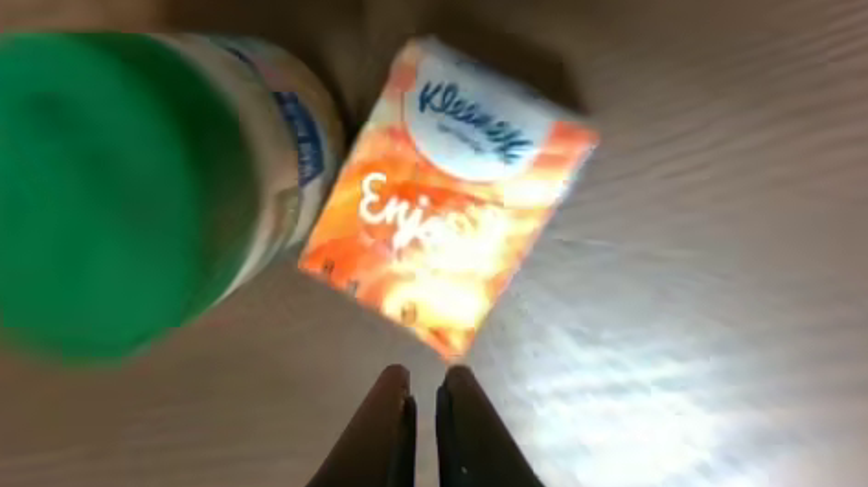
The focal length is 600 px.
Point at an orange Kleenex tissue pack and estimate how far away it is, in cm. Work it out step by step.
Position in the image: (444, 203)
Opposite edges: (367, 306), (510, 79)
Size in the image = sqrt((510 - 367)^2 + (306 - 79)^2) = 268 px
True size ≈ 7.0 cm
Distance from the camera = focal length * true size / size in the image = 600 * 7.0 / 268 = 15.7 cm
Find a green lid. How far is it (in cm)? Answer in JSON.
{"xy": [68, 188], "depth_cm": 10.7}
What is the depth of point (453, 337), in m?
0.160
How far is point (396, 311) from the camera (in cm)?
16.0
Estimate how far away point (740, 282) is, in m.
0.167
